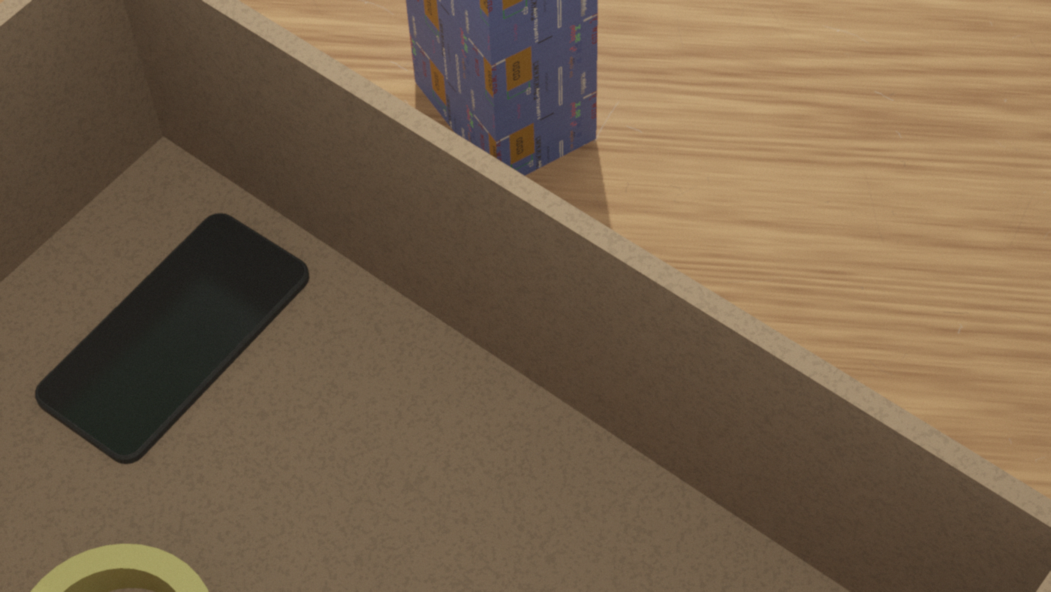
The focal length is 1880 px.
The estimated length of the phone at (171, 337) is 0.157 meters.
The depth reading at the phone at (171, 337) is 1.047 meters.
